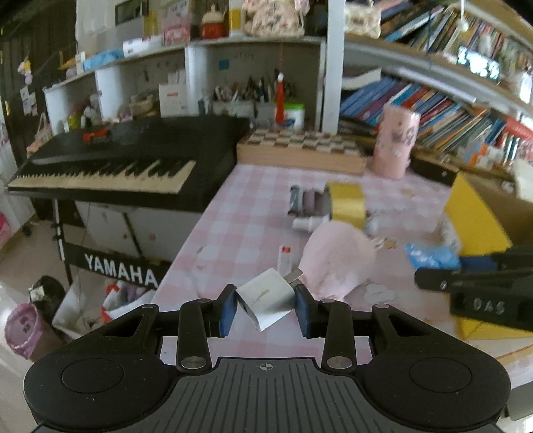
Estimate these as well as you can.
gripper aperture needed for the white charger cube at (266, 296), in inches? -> Around 1.2 in.
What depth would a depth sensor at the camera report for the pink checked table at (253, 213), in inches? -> Around 15.7 in.
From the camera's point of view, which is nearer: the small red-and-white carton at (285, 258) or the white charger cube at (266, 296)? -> The white charger cube.
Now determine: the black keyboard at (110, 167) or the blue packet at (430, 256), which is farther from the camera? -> The black keyboard.
